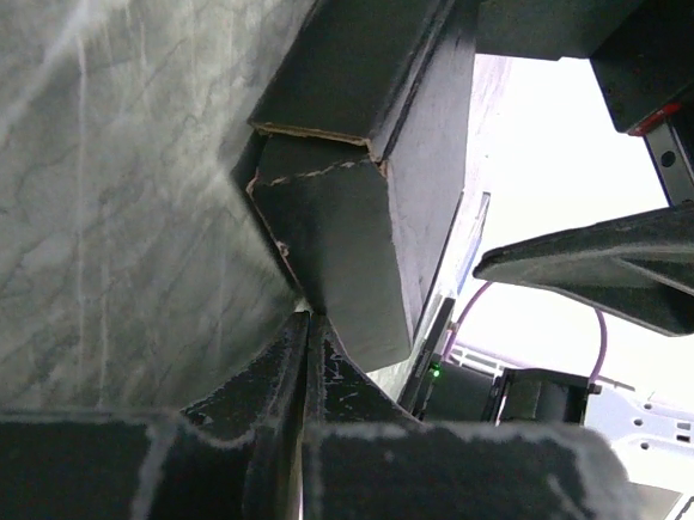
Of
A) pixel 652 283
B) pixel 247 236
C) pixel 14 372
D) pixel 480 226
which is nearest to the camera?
pixel 14 372

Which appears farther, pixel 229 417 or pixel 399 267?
pixel 399 267

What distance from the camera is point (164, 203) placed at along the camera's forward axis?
86 millimetres

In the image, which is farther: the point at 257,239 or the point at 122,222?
the point at 257,239

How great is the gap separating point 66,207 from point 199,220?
0.03 metres

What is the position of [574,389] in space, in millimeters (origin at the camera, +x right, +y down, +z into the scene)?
(189, 107, 433)

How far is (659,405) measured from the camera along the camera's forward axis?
16.27 inches

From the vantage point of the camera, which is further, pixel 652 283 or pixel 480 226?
pixel 480 226

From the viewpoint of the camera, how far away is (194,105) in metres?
0.09

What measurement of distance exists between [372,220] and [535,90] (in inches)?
21.13

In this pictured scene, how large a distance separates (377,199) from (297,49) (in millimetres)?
36

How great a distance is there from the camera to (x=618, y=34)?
0.660ft

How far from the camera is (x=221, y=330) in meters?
0.12

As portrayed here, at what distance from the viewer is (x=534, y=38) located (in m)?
0.20

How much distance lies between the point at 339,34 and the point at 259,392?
76 millimetres

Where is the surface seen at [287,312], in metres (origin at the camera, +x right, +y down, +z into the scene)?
(-0.018, 0.015, 0.152)

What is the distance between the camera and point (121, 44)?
68 mm

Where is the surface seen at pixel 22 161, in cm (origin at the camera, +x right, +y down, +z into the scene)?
(-3.9, -1.2, 6.0)

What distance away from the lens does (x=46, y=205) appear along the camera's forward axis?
0.07 m

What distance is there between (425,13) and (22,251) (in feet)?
0.30

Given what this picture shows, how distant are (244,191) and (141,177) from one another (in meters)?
0.03

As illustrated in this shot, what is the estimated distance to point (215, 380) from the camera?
0.402 ft

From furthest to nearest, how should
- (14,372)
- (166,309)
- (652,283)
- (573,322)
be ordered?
(573,322) → (652,283) → (166,309) → (14,372)
